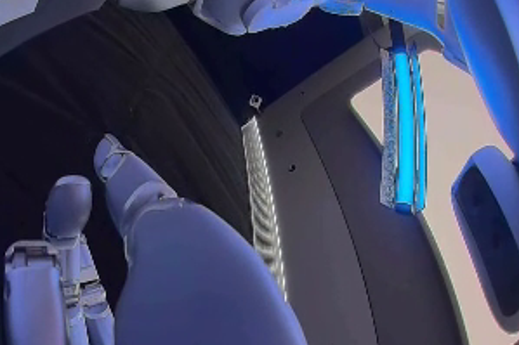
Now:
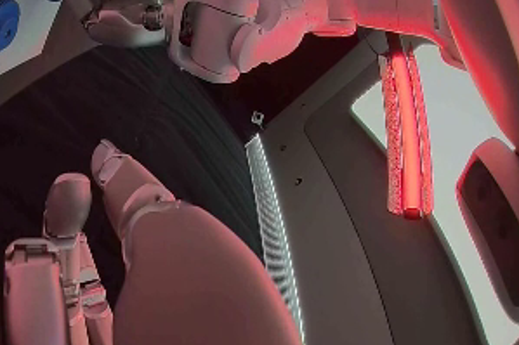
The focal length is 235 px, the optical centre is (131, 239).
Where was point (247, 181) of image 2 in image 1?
[240, 162]
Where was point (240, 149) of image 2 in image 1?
[236, 130]
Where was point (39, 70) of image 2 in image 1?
[31, 29]
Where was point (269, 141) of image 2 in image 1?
[266, 125]
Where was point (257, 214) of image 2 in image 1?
[249, 195]
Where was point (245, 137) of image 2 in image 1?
[242, 119]
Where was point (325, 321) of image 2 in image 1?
[310, 308]
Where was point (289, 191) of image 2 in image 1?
[282, 177]
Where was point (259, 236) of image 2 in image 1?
[250, 219]
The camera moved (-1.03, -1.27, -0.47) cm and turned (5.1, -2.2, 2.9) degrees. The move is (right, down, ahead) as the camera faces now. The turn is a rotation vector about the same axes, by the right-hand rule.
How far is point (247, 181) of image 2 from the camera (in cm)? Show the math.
Match in image 1: (240, 162)
Lens distortion: too large to triangulate
Depth ≈ 235.5 cm
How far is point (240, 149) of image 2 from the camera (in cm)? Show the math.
Match in image 1: (236, 130)
Lens distortion: too large to triangulate
Depth ≈ 264.4 cm
